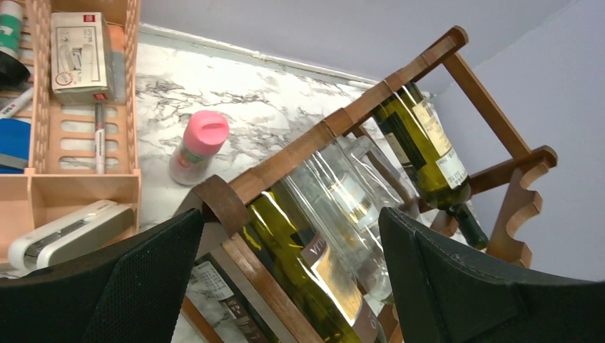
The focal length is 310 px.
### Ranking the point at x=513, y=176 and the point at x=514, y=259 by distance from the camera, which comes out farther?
the point at x=513, y=176

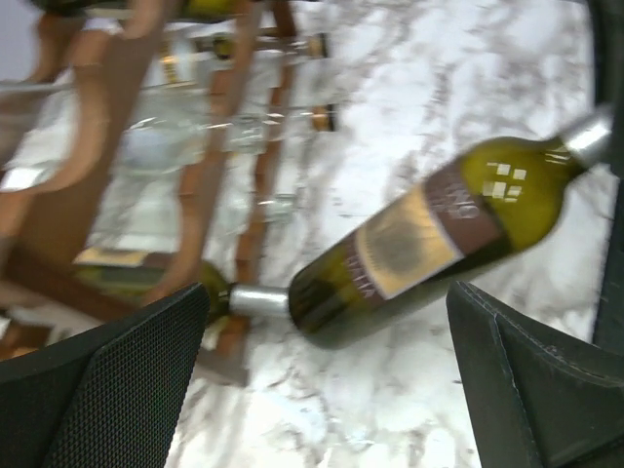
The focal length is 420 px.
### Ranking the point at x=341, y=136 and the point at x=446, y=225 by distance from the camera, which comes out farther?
the point at x=341, y=136

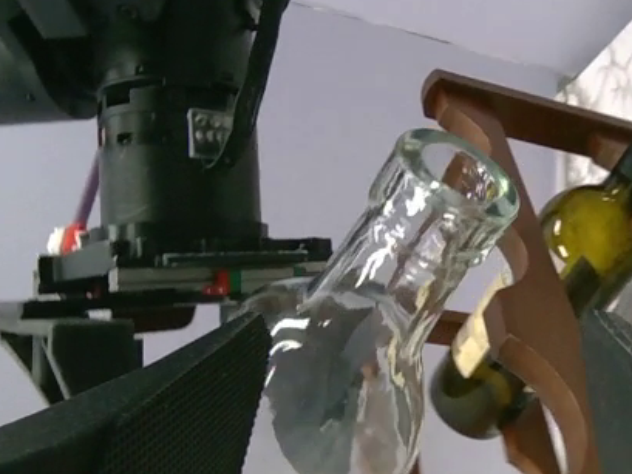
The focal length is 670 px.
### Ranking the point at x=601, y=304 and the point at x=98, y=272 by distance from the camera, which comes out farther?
the point at x=601, y=304

